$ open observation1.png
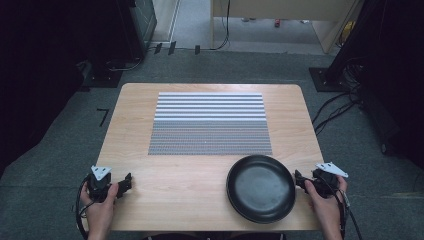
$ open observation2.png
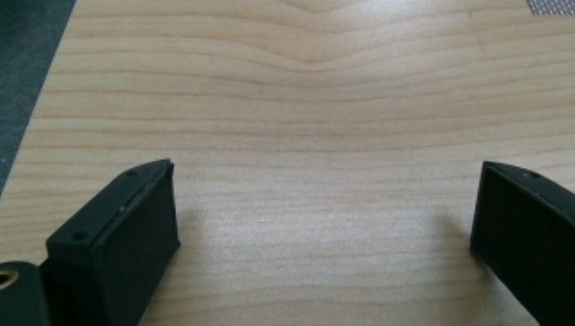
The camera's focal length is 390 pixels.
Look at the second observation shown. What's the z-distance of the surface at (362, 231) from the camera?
4.1 inches

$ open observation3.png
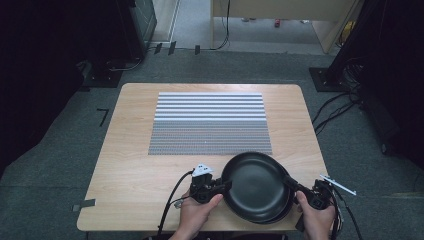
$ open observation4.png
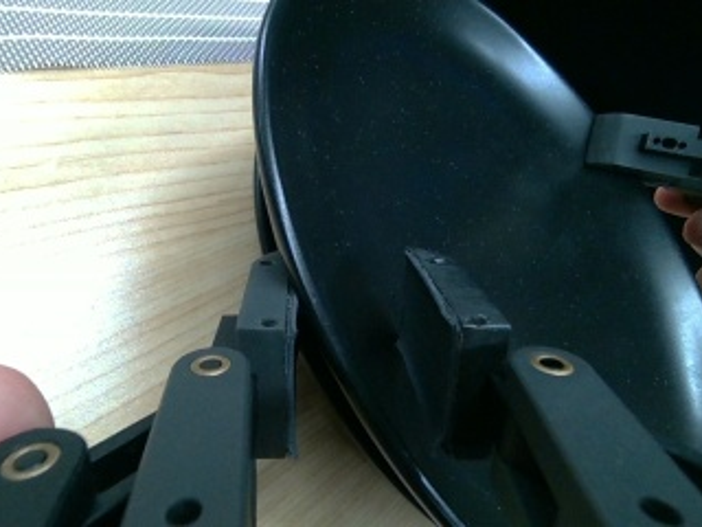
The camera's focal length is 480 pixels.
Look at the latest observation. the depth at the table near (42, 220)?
4.8 inches

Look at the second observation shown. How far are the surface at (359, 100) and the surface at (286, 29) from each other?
1.5 inches

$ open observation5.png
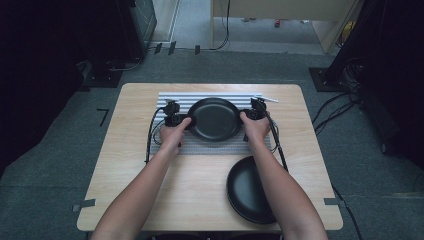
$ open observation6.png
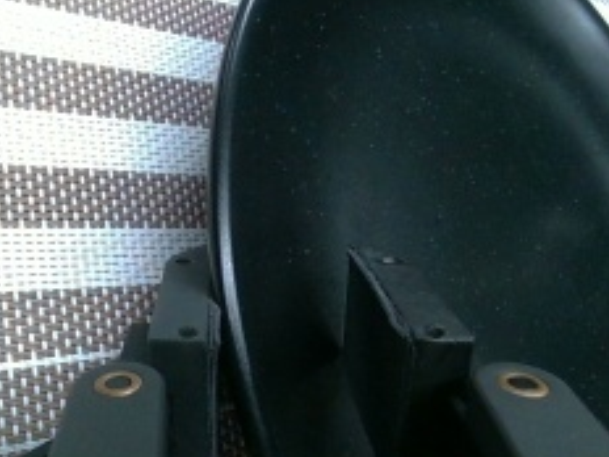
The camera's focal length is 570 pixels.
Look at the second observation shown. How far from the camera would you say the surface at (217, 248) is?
4.1 inches

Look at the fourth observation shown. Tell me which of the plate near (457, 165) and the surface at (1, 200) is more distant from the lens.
the plate near (457, 165)

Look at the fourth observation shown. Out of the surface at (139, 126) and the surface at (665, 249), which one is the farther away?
the surface at (665, 249)

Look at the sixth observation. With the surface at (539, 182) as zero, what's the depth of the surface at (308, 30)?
-2.9 inches

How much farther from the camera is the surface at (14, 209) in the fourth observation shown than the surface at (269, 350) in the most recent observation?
1.2 inches

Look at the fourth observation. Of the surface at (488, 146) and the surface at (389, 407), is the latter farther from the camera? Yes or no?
no

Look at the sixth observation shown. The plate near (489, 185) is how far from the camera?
6.9 inches

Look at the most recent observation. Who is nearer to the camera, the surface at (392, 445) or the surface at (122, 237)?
the surface at (392, 445)

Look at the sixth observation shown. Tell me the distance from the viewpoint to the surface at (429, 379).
2.9 inches

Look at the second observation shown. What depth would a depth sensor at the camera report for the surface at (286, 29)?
5.4 inches

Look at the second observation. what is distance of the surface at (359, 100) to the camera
4.9 inches

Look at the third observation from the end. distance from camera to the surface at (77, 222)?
5.0 inches

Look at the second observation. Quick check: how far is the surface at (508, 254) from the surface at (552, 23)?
4.2 inches

